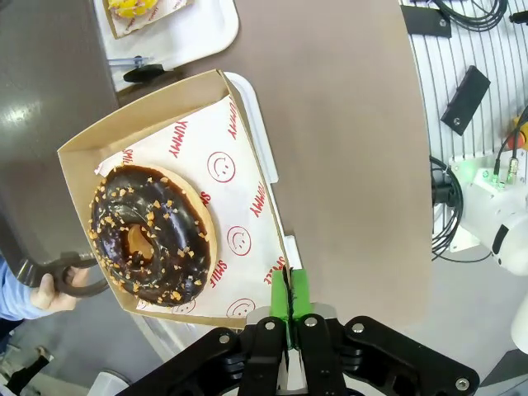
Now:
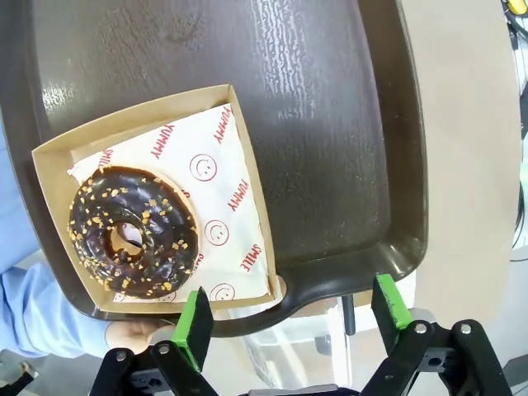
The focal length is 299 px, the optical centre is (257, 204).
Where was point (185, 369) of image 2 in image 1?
on the gripper
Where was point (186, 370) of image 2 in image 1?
on the gripper
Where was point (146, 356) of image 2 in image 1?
on the gripper
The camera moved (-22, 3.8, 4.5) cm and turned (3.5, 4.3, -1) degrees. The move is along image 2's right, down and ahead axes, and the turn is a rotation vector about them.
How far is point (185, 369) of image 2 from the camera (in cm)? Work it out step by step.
In image 1: it moves with the camera, so can't triangulate
Estimated depth ≈ 8.4 cm
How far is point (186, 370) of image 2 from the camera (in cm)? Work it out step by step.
In image 1: it moves with the camera, so can't triangulate
Estimated depth ≈ 8.3 cm
